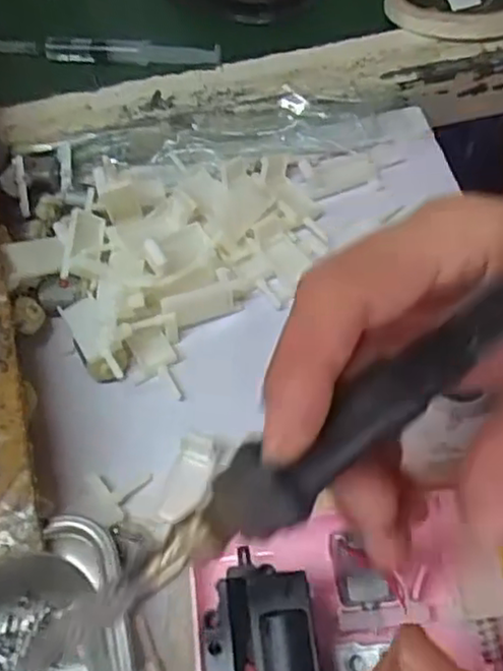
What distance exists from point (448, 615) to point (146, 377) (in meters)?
0.167

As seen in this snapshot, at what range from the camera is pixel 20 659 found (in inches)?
10.78

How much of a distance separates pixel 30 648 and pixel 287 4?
16.17 inches

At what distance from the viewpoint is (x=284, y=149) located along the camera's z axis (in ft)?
1.298

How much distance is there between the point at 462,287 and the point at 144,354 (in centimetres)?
19.5

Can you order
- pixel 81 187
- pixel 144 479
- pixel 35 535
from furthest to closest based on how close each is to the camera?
pixel 81 187 → pixel 144 479 → pixel 35 535

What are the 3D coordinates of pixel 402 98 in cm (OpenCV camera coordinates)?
(9.1, -14.4, 41.1)

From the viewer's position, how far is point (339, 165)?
39.2cm

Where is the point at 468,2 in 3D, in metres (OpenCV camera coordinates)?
(0.146, -0.224, 0.454)

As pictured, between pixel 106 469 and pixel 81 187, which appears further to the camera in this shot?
pixel 81 187

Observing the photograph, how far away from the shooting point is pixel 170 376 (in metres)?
0.331

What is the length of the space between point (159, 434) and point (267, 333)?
0.071 metres

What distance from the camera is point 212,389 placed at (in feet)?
1.073

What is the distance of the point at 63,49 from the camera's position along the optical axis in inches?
17.38

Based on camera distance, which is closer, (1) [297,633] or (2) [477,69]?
(1) [297,633]

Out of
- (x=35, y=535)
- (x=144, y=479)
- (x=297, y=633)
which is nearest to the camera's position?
(x=297, y=633)

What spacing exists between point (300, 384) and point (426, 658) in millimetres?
75

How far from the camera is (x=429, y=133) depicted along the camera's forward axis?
401 millimetres

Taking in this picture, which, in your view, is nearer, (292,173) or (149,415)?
(149,415)

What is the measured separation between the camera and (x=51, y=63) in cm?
45.2

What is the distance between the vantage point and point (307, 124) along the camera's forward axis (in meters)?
0.393

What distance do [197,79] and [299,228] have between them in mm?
121

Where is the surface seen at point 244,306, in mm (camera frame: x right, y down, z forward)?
(-4, -15, 350)
